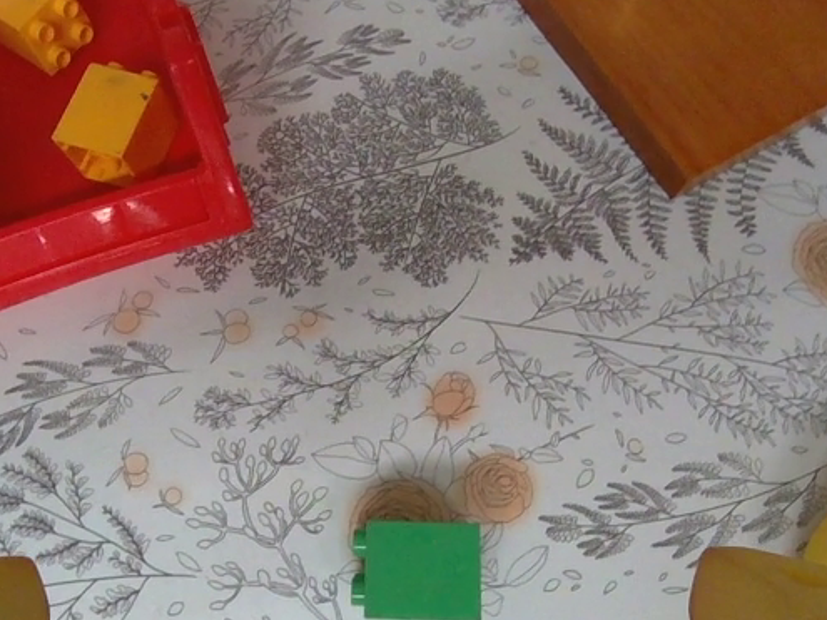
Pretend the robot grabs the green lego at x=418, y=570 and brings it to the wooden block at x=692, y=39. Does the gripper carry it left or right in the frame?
Right.
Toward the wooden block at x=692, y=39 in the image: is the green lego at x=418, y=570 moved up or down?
Up.
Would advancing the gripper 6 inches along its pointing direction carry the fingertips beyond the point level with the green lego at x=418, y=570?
Yes.
